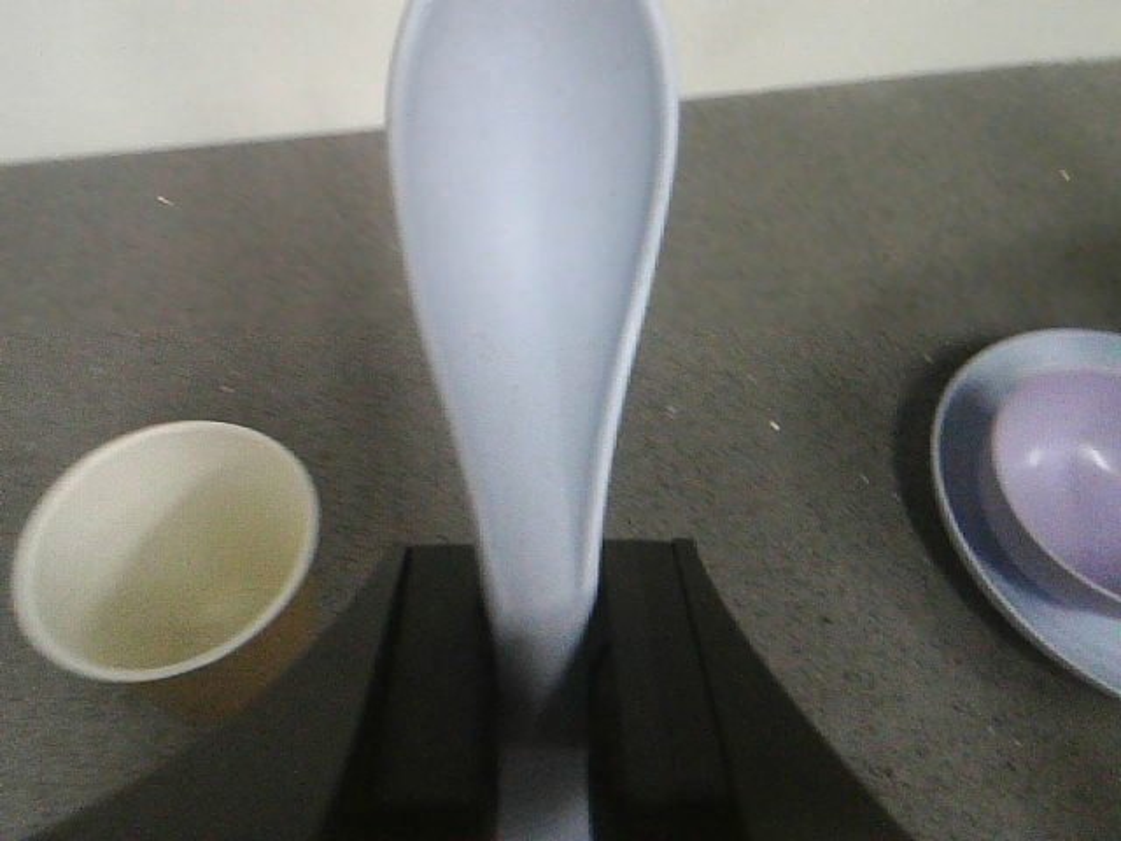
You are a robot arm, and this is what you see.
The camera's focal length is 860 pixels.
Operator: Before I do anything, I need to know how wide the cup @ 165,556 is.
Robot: 9.4 cm
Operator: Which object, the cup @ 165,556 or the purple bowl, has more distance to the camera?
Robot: The purple bowl
